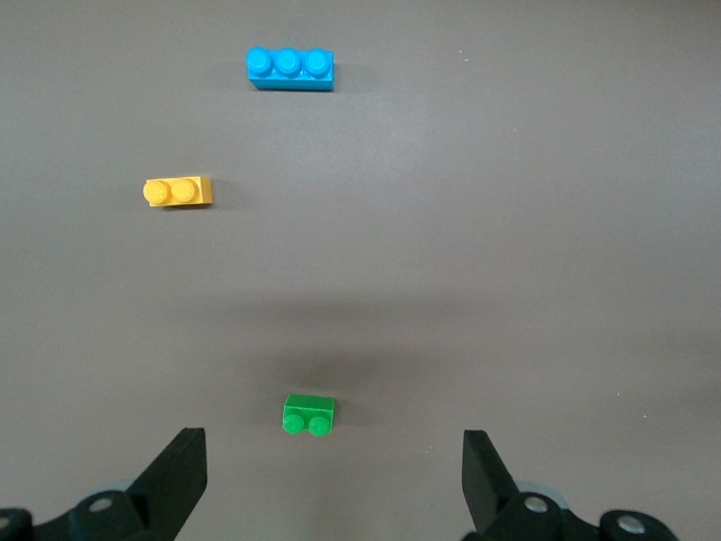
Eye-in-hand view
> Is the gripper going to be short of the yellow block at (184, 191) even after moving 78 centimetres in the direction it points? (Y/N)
N
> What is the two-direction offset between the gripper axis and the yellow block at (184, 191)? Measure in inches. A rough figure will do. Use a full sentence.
To center the yellow block at (184, 191) on the tool axis, the gripper moves 8 inches to the left and 5 inches up.
